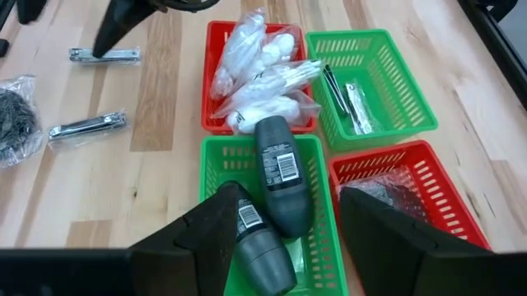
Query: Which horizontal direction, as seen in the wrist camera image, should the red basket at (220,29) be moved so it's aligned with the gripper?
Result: right
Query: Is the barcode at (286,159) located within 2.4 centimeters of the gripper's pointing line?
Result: no
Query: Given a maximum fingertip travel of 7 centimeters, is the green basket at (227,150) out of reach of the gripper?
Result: yes
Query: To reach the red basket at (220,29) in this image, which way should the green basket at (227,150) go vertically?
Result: up
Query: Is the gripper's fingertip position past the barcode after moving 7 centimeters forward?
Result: no
